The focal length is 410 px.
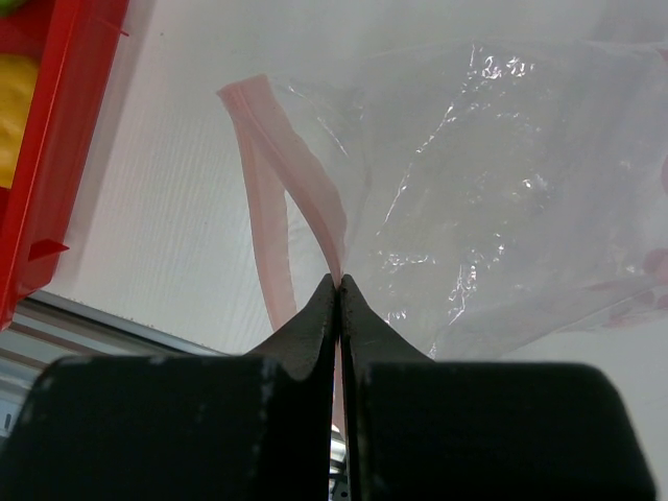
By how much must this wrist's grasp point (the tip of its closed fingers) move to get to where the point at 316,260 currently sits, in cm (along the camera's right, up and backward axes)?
(-1.0, -0.3, -18.9)

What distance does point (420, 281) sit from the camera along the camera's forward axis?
321mm

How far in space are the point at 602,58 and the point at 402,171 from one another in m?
0.185

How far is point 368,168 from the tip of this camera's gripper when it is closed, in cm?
18.3

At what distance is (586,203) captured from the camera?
1.051ft

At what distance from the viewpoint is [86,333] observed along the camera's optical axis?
33.8 centimetres

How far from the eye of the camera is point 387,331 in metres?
0.102

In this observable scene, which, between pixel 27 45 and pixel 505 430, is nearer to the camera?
pixel 505 430

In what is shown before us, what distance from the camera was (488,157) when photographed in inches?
12.58

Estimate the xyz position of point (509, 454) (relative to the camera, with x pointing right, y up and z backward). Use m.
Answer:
(0.013, -0.016, -0.027)

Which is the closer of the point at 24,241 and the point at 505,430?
the point at 505,430

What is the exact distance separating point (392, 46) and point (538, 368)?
32.6 cm

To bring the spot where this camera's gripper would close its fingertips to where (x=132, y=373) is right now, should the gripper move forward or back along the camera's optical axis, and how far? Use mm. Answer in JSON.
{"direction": "back", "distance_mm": 117}

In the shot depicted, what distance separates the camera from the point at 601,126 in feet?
1.048

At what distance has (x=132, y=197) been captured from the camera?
33.2 cm

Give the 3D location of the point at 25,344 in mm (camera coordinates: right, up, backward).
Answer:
(-262, -96, -341)

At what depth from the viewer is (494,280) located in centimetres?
32.1

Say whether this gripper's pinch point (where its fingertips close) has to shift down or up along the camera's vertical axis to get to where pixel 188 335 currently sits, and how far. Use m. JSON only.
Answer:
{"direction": "down", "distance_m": 0.070}

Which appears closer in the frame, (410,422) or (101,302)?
(410,422)

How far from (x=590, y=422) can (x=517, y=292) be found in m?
0.326

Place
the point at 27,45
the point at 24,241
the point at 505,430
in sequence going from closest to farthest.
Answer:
the point at 505,430 → the point at 24,241 → the point at 27,45

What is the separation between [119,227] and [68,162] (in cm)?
6.5

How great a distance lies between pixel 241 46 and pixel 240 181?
0.338 feet

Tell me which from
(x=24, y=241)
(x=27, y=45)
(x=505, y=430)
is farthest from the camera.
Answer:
(x=27, y=45)

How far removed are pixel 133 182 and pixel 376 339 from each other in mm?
299

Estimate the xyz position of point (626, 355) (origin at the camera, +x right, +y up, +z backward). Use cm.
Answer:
(26.6, -10.8, -34.4)

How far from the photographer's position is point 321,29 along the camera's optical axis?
0.312m
